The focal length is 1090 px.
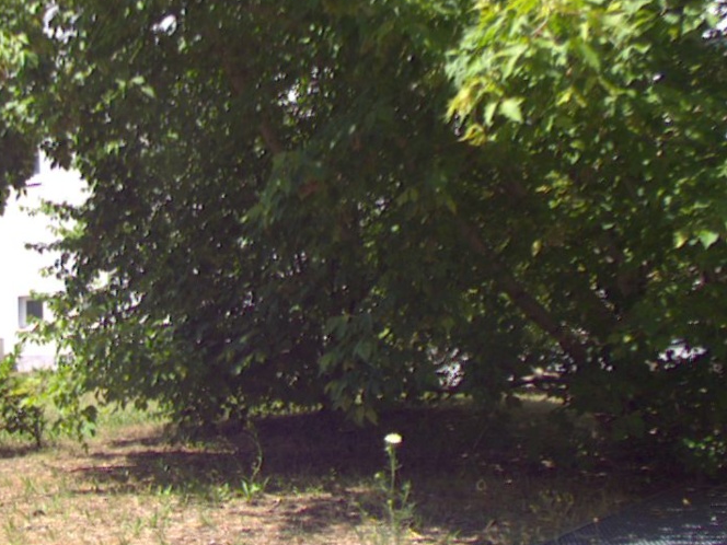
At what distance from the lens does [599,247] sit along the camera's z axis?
522cm

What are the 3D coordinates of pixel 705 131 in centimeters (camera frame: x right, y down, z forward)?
(119, -48, 449)

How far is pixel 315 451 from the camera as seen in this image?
23.8 ft

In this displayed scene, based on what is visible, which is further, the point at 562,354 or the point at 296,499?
the point at 562,354

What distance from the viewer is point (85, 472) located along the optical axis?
615 cm

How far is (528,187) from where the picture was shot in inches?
204

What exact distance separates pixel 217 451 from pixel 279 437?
59.0 inches

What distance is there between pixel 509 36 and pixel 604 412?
12.9 feet

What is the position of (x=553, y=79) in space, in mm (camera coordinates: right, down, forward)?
(569, -588, 3798)

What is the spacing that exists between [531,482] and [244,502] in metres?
1.68

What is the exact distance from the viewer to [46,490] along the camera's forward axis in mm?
5267

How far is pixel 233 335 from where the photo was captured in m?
6.25

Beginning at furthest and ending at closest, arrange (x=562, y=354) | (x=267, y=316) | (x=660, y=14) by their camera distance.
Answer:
(x=267, y=316) → (x=562, y=354) → (x=660, y=14)

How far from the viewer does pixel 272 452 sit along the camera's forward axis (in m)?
7.16

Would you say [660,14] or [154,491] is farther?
[154,491]

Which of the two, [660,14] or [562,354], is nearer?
[660,14]

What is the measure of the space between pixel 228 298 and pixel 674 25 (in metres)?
3.34

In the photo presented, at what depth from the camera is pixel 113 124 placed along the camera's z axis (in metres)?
5.91

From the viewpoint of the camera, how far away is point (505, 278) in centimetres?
536

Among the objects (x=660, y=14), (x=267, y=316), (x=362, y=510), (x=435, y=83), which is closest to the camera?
(x=660, y=14)

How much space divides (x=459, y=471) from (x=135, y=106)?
2.63 m

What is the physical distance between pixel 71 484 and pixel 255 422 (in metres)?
1.16

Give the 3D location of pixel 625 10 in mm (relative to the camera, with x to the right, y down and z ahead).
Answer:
(613, -621, 3009)
